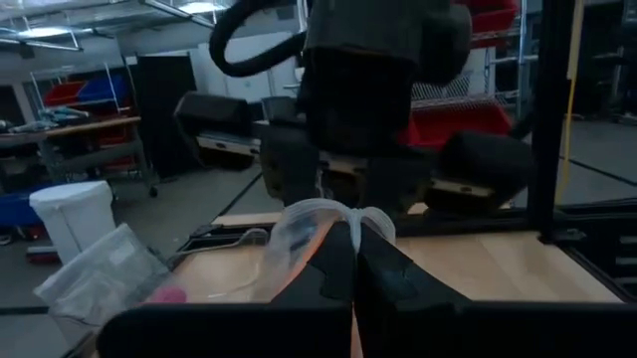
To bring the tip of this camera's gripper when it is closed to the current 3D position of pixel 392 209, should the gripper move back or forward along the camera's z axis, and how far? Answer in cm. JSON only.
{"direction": "forward", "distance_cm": 5.2}

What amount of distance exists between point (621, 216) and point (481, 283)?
1.137 ft

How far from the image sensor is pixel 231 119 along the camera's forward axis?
16.1cm

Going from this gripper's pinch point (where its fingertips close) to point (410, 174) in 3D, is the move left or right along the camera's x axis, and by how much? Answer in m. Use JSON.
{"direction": "right", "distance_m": 0.033}

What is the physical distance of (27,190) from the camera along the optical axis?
269.2 centimetres

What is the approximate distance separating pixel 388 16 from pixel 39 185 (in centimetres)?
373.5

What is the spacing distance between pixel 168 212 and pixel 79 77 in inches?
110.51

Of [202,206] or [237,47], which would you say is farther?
[237,47]

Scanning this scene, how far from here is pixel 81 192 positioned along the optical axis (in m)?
2.162

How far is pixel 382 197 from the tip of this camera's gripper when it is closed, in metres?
0.056

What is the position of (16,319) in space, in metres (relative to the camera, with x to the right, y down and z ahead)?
(-1.758, 0.798, 1.849)

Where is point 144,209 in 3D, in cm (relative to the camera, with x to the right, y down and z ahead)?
(-193.5, 30.3, 352.8)

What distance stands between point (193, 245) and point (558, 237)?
28.89 inches

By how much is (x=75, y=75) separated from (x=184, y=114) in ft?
18.663

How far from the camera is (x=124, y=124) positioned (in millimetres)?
3690

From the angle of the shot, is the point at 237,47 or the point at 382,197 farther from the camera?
the point at 237,47

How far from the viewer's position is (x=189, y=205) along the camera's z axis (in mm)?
3471

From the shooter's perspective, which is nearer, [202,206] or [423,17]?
[423,17]

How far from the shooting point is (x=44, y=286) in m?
0.372

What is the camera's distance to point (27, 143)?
112.16 inches

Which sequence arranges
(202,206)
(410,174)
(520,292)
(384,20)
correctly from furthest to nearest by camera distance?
1. (202,206)
2. (520,292)
3. (410,174)
4. (384,20)

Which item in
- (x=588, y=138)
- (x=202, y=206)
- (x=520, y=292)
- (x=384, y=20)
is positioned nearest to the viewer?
(x=384, y=20)

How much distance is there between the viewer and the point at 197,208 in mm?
3371

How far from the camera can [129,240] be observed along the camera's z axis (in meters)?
0.510

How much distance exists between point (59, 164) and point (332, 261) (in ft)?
12.022

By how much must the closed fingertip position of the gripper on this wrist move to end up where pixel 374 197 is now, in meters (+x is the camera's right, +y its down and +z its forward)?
(0.017, -0.011, 0.051)

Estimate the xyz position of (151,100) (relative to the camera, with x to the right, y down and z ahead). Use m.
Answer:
(-2.186, -1.050, 4.147)
